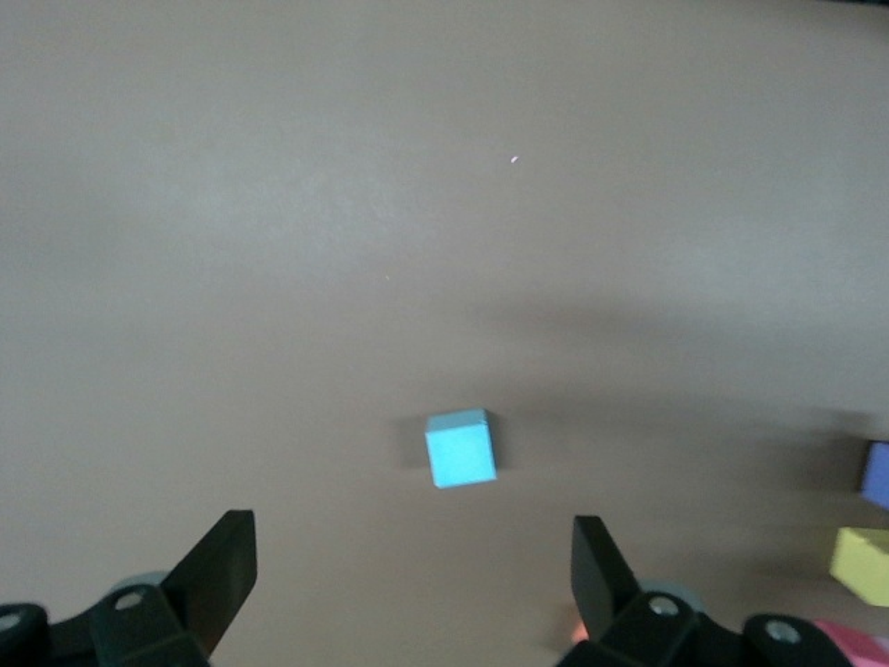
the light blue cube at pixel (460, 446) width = 0.064 meters.
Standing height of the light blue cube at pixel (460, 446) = 0.058 meters.
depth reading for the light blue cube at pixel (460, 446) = 0.547 meters.
